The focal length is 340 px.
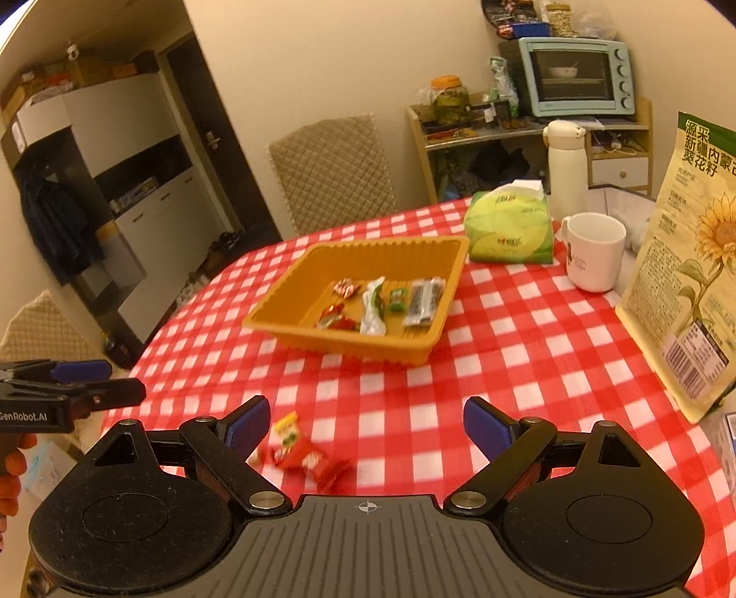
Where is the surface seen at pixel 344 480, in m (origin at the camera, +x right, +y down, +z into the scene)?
(-0.023, 0.157, 0.308)

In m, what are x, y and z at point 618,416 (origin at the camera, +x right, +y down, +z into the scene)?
(0.243, 0.095, 0.259)

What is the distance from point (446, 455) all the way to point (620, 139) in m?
1.345

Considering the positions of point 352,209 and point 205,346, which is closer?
point 205,346

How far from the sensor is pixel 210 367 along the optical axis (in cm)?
50.8

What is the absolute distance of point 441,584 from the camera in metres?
0.038

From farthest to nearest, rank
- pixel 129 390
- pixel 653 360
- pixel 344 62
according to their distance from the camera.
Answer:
pixel 344 62 → pixel 653 360 → pixel 129 390

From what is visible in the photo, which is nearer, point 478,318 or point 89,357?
point 478,318

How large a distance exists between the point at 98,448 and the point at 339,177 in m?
1.296

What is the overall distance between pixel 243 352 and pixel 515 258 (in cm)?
43.9

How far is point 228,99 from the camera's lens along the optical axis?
1192 millimetres

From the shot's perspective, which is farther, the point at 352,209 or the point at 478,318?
the point at 352,209

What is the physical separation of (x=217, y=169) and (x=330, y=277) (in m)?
3.100

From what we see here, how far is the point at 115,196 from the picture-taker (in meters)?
2.020

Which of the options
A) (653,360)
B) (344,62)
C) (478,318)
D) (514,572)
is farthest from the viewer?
(344,62)

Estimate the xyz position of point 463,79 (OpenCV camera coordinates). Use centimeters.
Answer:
(38.3, -96.1, 110.0)

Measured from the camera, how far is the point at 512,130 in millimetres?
921

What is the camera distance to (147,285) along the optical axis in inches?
83.40

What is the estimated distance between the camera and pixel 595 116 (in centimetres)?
88.6

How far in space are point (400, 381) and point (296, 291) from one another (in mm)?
236

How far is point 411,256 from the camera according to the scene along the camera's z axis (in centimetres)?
50.0

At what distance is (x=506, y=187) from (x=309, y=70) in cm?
114.4

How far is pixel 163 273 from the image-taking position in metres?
2.300
